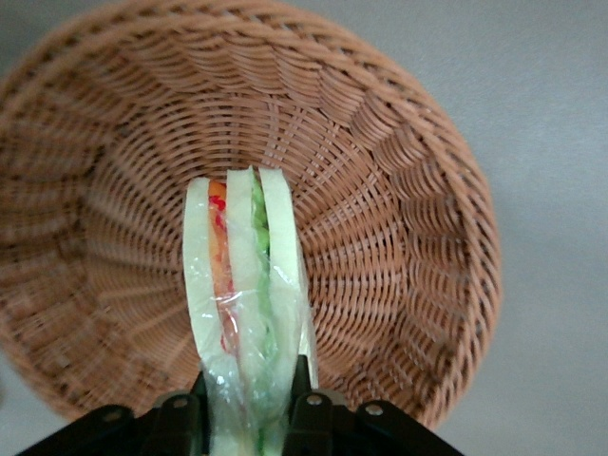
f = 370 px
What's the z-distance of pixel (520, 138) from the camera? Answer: 0.204 metres
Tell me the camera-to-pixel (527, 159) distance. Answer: 0.207 metres
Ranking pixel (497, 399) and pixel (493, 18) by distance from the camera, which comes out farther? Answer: Pixel (497, 399)
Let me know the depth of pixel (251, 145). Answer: 0.209 metres
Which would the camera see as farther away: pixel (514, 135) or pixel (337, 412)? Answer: Pixel (514, 135)
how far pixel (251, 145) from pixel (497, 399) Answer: 0.244 metres
